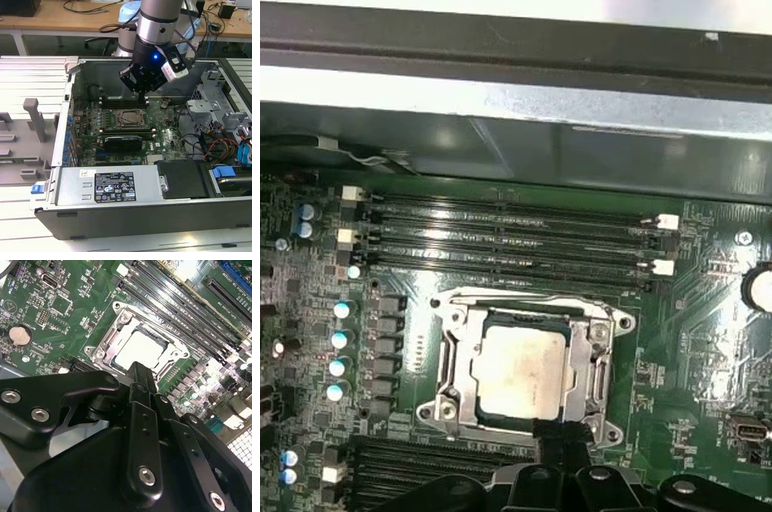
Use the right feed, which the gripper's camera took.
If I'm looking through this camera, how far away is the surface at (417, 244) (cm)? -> 24.6 cm
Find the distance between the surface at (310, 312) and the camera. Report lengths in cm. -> 25.3 cm
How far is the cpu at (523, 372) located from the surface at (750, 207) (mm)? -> 136 mm
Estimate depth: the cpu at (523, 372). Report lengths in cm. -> 23.4 cm
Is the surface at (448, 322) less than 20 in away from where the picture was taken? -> yep
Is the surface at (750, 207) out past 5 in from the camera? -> yep
